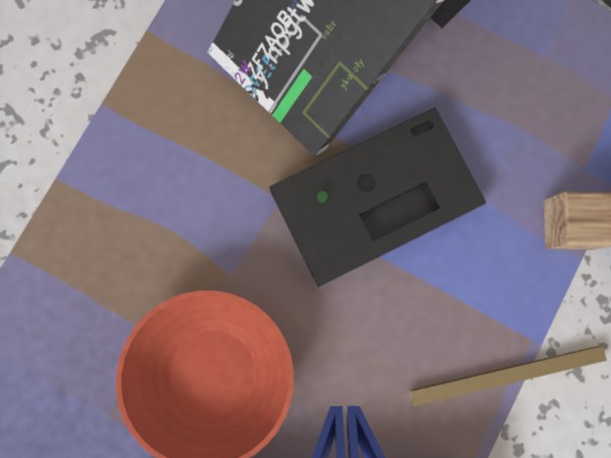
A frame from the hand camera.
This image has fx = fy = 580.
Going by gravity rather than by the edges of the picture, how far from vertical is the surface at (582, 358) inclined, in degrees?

90

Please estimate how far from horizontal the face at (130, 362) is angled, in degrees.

70

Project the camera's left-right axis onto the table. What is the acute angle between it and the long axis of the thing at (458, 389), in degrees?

12

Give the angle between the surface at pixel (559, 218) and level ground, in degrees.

90

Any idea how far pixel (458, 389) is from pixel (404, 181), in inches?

5

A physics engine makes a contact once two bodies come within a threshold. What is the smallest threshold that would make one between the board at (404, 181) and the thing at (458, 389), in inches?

3

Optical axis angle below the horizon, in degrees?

82

